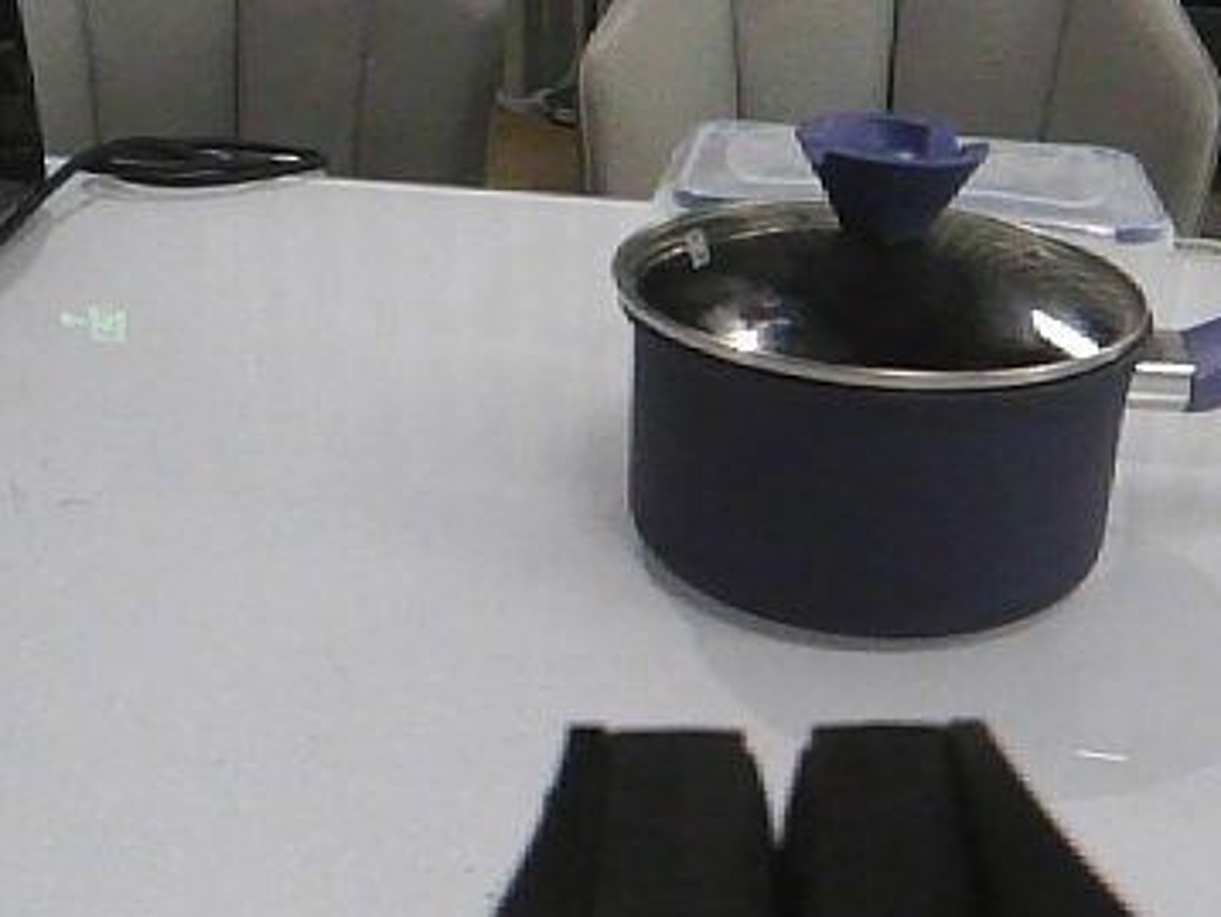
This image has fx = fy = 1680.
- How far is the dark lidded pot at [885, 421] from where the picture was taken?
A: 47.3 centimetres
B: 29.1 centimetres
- A
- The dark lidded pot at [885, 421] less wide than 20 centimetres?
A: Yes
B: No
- A
